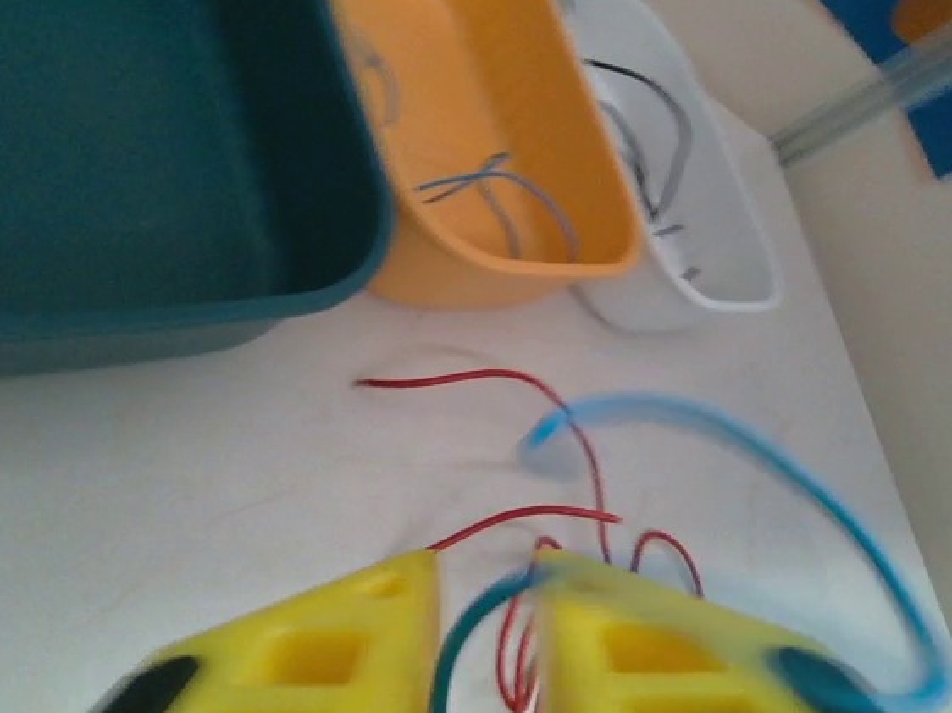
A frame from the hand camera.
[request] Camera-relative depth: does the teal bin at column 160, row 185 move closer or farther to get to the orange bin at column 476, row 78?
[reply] farther
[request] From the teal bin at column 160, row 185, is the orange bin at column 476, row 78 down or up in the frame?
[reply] up
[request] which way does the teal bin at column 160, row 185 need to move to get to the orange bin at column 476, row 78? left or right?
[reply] right
